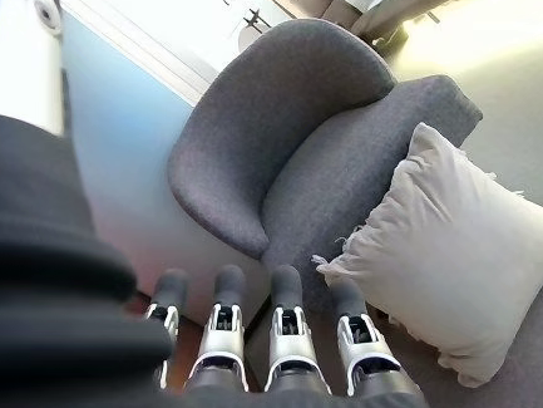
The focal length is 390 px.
In camera coordinates, point <129, 123> has a depth of 134.1 centimetres.
Point <304, 94> is more remote from the camera than point <464, 247> by 46.6 centimetres.
The camera's distance to point <207, 217> comes out to 101.5 centimetres.
From point <207, 217> to point <479, 210> it is 60.6 centimetres.
The depth of point <468, 171> is 72.1 centimetres.
